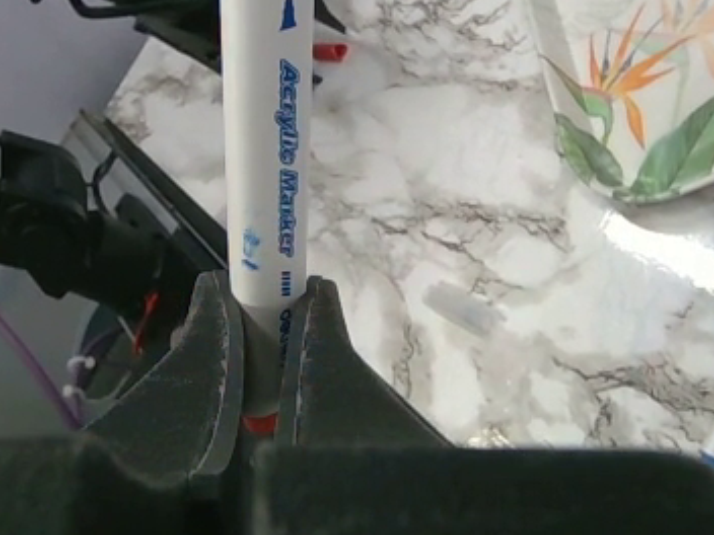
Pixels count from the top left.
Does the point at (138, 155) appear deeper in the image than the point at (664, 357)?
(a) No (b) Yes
b
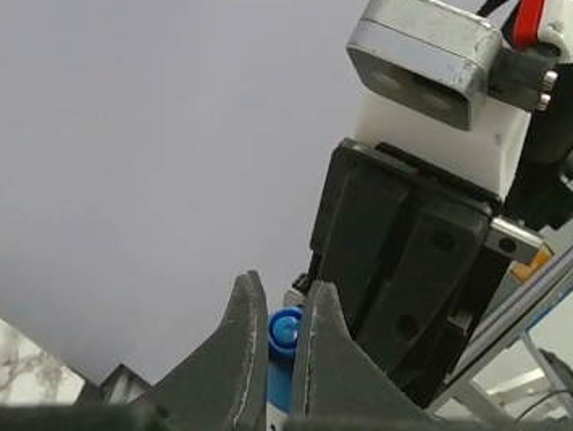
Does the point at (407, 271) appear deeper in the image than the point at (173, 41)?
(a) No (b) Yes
a
